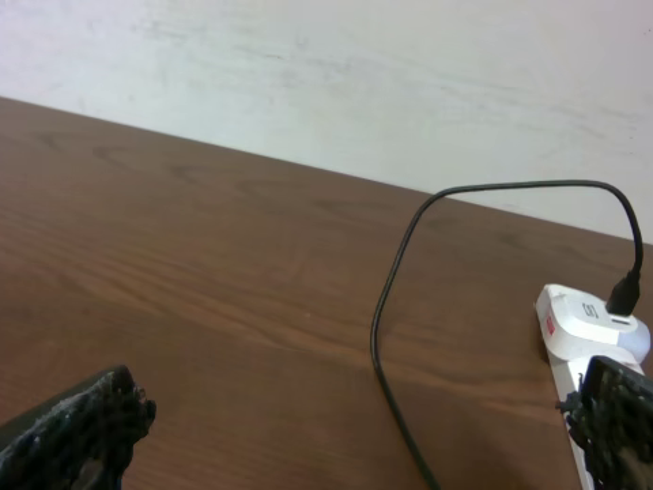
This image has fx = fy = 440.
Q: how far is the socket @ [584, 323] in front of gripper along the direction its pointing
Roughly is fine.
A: 20 cm.
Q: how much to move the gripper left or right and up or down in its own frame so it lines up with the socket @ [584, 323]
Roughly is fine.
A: Right: 17 cm, down: 12 cm.
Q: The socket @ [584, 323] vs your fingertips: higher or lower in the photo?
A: Higher.
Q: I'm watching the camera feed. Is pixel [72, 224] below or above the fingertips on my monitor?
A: Above.
